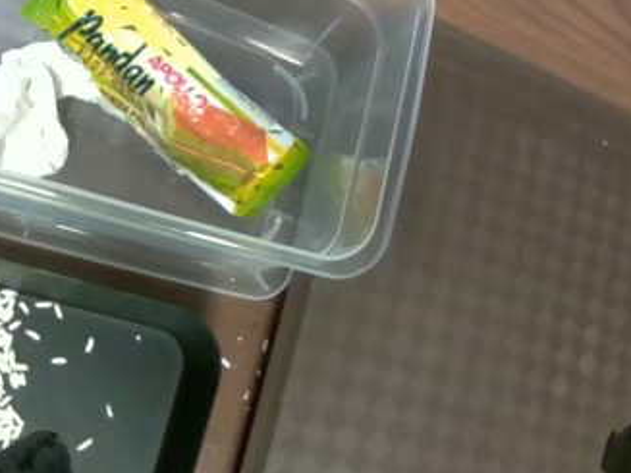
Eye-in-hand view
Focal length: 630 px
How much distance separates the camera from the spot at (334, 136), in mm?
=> I'd say 303 mm.
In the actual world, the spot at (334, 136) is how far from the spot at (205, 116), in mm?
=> About 62 mm, straight-line.
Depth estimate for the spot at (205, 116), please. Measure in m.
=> It's 0.298 m away.
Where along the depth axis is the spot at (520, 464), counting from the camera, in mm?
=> I'd estimate 345 mm.
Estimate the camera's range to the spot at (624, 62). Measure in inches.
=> I'd estimate 16.6 in.
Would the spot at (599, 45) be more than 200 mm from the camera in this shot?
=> Yes
